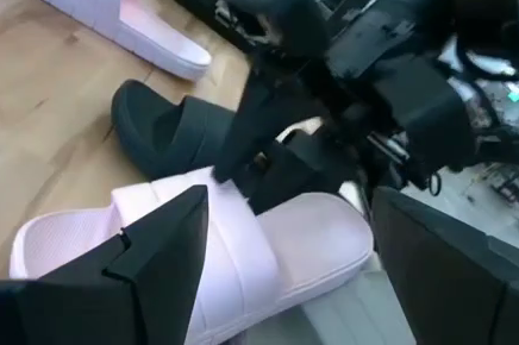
Q: From the fingertips, how far forward (along the gripper axis) is the black slide at (170,135)?
A: 22.4cm
Q: how far is the black slide at (170,135) off the gripper centerline, left or right?
A: 8.7cm left
